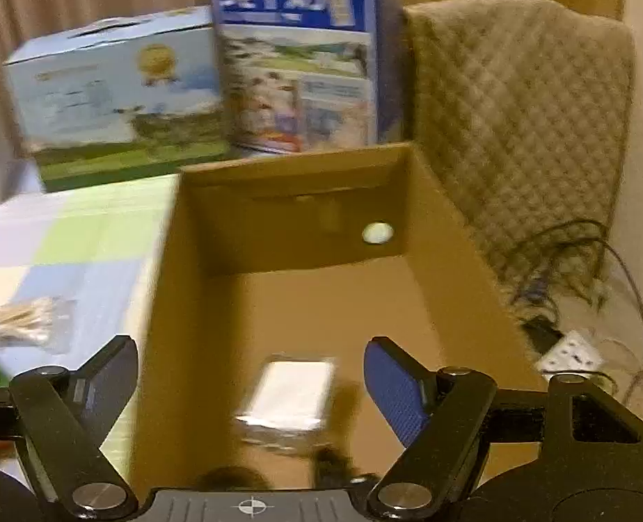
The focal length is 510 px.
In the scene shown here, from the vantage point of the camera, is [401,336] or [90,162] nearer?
[401,336]

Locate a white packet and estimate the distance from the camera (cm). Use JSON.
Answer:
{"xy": [295, 398], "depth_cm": 35.9}

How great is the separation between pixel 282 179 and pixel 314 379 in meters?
0.18

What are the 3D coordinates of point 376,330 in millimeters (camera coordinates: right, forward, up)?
(49, 456, -61)

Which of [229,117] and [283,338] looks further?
[229,117]

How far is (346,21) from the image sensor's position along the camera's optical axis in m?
0.54

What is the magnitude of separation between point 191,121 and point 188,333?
0.33 m

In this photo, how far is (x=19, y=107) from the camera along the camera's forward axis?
562mm

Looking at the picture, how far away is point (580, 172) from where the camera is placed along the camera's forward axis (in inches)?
31.05

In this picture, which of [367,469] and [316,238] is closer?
[367,469]

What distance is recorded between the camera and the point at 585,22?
2.182 ft

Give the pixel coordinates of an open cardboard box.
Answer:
(177, 256)

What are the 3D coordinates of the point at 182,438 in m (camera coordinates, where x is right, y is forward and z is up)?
(-0.090, 0.330, -0.122)

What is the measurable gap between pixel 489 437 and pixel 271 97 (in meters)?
0.61

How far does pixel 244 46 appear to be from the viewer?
2.013 feet

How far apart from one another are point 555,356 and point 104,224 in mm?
650

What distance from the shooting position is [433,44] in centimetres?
64.5

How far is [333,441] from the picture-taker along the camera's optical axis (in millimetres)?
371

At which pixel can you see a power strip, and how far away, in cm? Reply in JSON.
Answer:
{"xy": [573, 353], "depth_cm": 70.7}

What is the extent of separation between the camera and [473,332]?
13.66 inches
